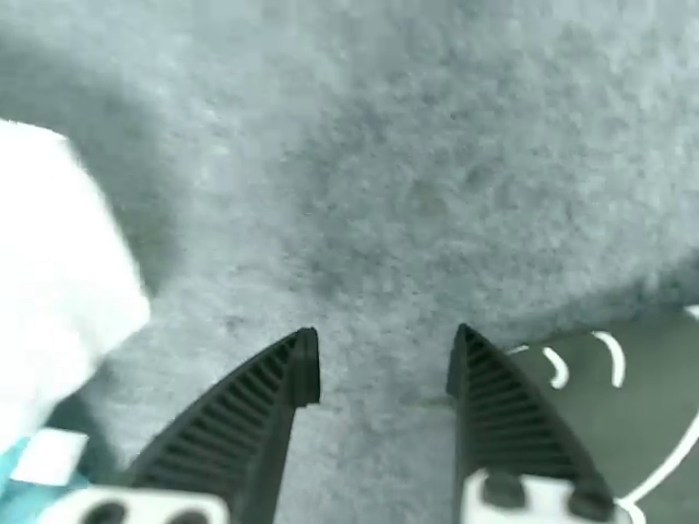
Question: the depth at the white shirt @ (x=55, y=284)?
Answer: 10.2 cm

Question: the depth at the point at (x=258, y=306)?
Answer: 14.0 cm

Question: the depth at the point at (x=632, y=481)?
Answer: 13.5 cm

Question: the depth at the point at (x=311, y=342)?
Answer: 12.0 cm

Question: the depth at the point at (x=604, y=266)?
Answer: 13.9 cm

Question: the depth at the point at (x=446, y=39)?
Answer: 12.7 cm

